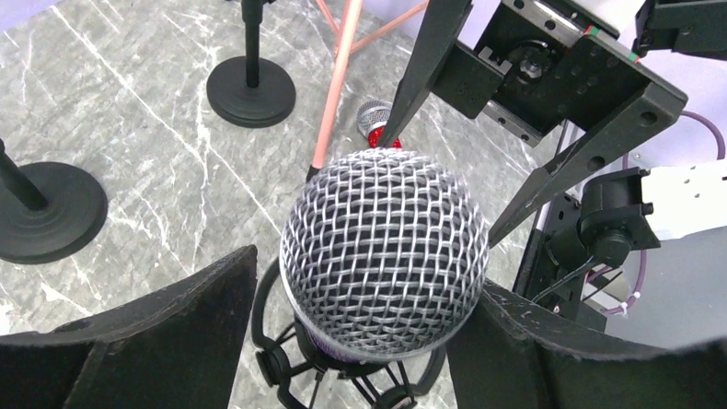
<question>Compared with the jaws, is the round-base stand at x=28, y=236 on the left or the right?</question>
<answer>left</answer>
